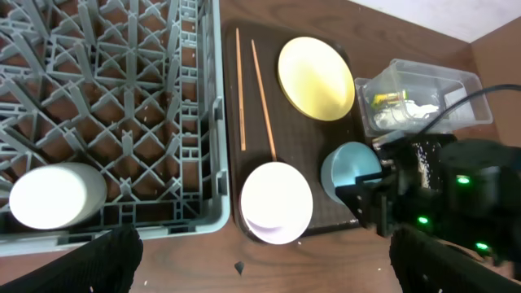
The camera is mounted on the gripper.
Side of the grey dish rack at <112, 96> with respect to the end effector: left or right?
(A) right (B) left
(B)
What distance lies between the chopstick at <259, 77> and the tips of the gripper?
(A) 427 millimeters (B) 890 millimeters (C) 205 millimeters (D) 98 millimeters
(A)
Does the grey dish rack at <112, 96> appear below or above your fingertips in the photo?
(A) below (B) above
(B)
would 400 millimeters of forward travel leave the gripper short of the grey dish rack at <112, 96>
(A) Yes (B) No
(B)
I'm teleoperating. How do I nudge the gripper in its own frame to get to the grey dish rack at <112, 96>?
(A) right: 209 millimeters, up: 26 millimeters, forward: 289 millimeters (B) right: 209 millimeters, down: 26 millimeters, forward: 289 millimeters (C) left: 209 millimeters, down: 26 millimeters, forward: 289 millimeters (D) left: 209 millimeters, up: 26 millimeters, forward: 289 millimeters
(C)
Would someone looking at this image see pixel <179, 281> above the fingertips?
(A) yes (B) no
(B)
